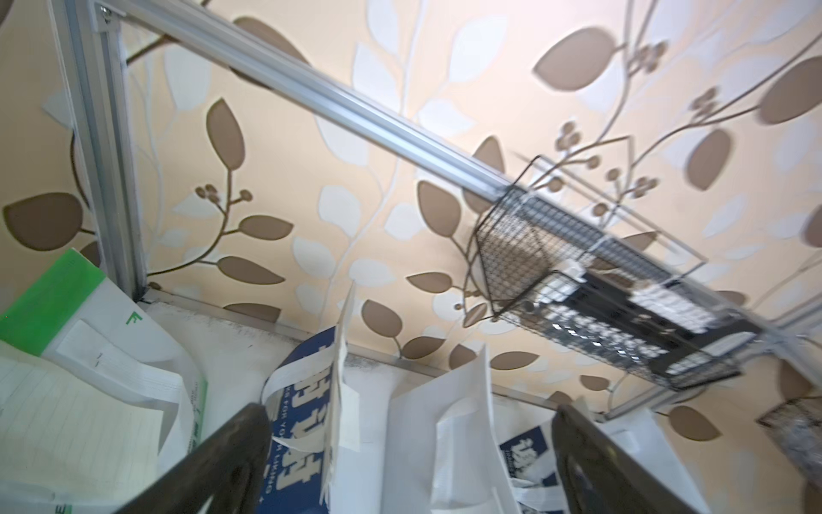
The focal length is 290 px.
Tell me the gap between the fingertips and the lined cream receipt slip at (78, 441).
About 27.4 centimetres

